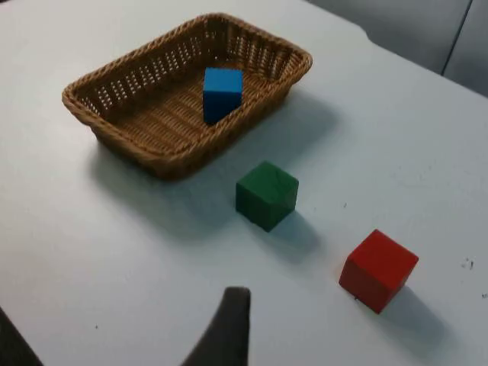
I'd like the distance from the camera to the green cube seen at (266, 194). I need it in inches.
The green cube seen at (266, 194) sits about 19.2 in away.

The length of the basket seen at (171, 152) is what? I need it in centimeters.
It's 29.6 cm long.

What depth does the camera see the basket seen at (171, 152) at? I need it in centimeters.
Close to 49.9 cm.

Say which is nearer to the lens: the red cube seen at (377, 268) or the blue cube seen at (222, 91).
The red cube is nearer the lens.

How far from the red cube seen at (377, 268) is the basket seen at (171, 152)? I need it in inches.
About 9.5 in, straight-line.

